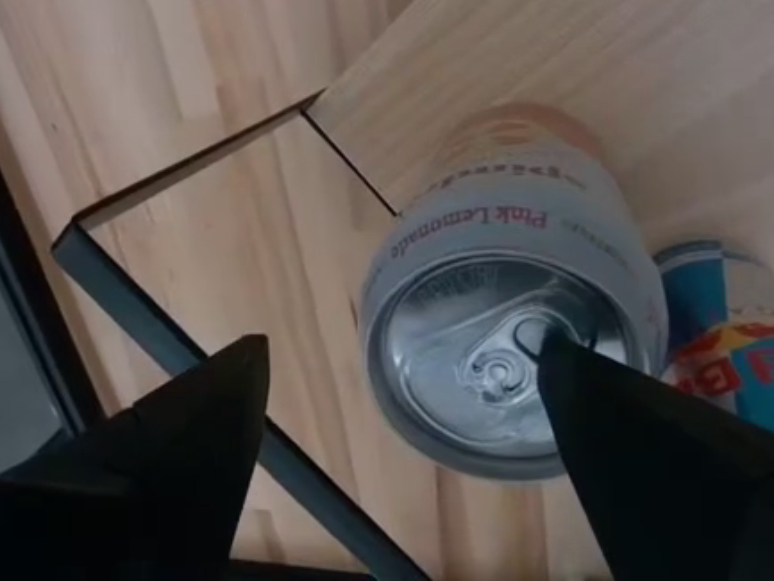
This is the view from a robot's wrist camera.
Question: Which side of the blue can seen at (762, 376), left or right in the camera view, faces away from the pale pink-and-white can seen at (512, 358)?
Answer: right

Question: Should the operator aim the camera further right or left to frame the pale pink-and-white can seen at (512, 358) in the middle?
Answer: right

